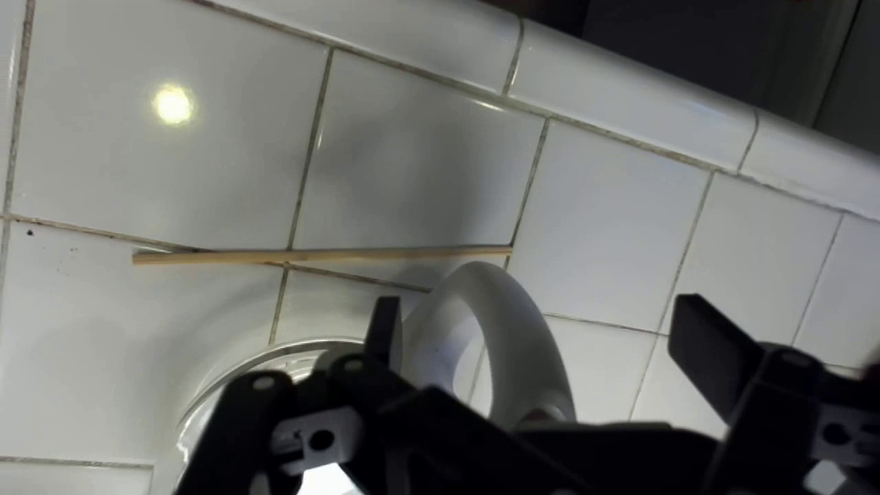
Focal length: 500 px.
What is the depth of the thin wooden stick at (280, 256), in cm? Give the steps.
Real span ≈ 18.1 cm
Endpoints: (132, 259), (511, 252)
Span in the image = √((511 − 132)² + (259 − 252)²) = 379 px
Depth = focal length × real span / span in the image = 500 × 18.1 / 379 = 23.9 cm
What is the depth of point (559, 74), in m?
0.26
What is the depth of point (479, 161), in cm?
25.6
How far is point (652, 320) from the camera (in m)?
0.31
